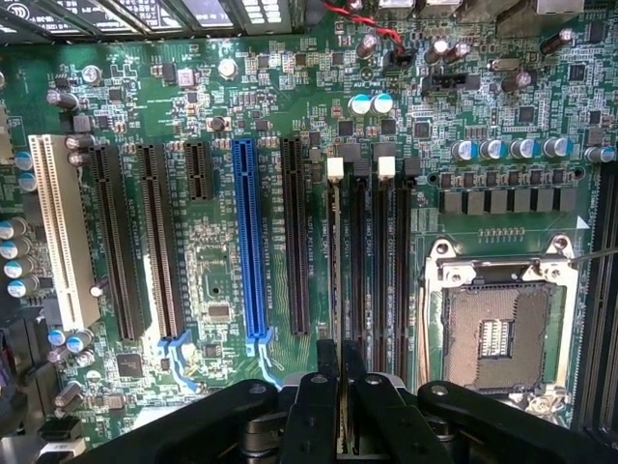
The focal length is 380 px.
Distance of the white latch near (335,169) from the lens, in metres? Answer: around 0.153 metres
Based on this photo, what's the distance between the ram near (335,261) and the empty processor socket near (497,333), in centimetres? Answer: around 8.9 centimetres
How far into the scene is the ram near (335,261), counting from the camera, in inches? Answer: around 6.9 inches
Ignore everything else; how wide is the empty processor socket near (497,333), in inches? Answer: around 1.9 inches
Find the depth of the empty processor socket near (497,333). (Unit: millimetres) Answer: around 186 millimetres
